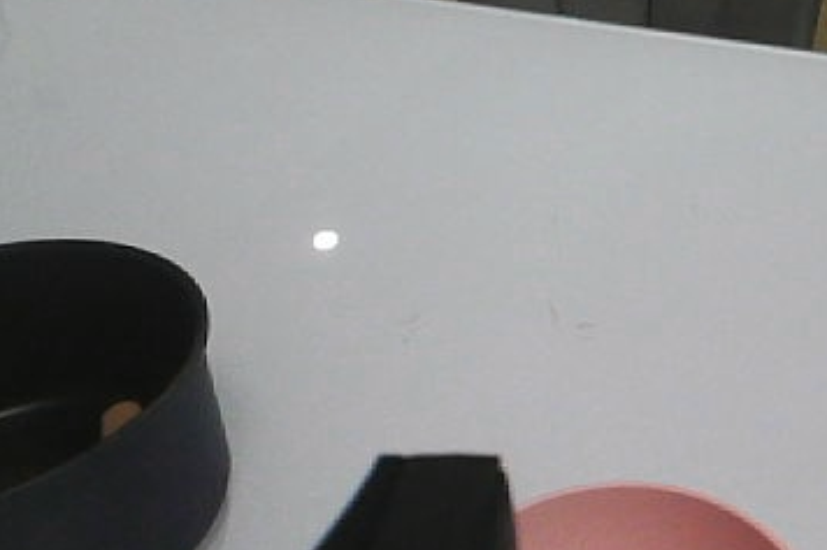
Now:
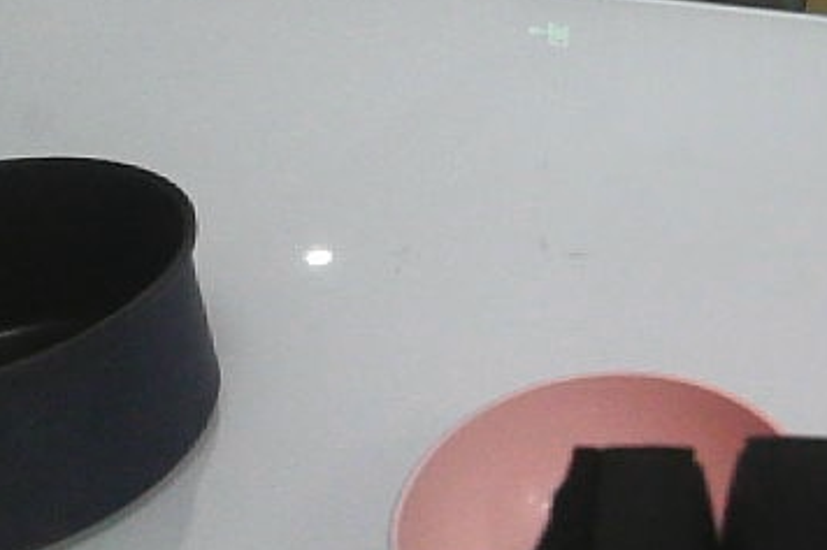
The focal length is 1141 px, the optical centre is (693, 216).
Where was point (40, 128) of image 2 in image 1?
[52, 171]
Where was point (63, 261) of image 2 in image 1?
[76, 336]
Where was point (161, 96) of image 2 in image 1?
[172, 136]
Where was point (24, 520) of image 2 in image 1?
out of view
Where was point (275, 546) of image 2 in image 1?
out of view
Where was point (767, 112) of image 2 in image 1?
[777, 163]
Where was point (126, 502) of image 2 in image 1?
out of view
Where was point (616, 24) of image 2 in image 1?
[627, 60]
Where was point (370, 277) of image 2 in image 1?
[379, 346]
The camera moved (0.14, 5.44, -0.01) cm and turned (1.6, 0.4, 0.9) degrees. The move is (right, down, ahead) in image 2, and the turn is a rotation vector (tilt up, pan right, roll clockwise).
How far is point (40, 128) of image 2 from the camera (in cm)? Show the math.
In image 1: (52, 171)
Lens distortion: small
Without the rotation = (52, 171) rotated by (-1.6, -0.4, -0.9) degrees = (41, 213)
Disparity in y = 213 − 128 = 85 px
Pixels from centre = 213 − 216 = -3 px
Depth = (focal length × move down − pixels from centre × move ahead) ÷ disparity = (1141 × 5.44 − (-3) × (-0.01)) ÷ 85 = (6207.04 − 0.03) ÷ 85 = 6207.01 ÷ 85 = 73.0 cm
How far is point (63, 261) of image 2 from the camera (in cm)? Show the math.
In image 1: (76, 336)
Lens distortion: small
Without the rotation = (76, 336) rotated by (-1.6, -0.4, -0.9) degrees = (66, 379)
Disparity in y = 379 − 261 = 118 px
Pixels from centre = 379 − 216 = 163 px
Depth = (focal length × move down − pixels from centre × move ahead) ÷ disparity = (1141 × 5.44 − 163 × (-0.01)) ÷ 118 = (6207.04 − (-1.63)) ÷ 118 = 6208.67 ÷ 118 = 52.6 cm
